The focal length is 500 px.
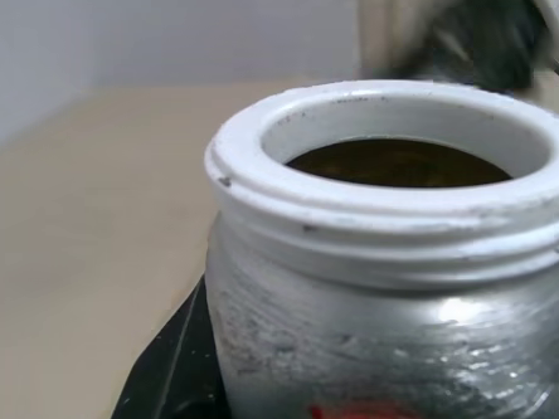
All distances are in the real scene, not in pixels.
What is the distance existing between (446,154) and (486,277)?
0.03 meters

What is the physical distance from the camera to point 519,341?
0.05 meters

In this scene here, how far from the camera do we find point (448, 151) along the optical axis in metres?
0.07

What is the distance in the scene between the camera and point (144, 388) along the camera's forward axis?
61mm

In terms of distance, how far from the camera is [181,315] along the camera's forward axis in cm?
7.2

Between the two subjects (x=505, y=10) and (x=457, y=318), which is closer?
(x=457, y=318)

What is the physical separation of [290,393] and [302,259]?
16 millimetres

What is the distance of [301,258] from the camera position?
51 millimetres

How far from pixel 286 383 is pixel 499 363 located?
0.02 metres

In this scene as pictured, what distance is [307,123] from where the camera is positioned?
67 millimetres

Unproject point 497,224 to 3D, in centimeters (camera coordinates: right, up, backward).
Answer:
(2.2, -0.1, -4.8)

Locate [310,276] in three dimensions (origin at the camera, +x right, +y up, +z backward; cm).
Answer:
(0.3, -0.7, -5.2)

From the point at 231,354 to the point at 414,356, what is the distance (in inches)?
0.85

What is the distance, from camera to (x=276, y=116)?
64mm

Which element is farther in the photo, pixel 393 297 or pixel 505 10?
pixel 505 10

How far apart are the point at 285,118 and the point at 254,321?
26 mm

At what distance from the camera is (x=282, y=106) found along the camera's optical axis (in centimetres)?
6.5

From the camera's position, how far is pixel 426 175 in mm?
72

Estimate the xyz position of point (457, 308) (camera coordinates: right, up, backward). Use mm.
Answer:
(19, -10, -50)

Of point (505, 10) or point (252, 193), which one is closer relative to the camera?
point (252, 193)
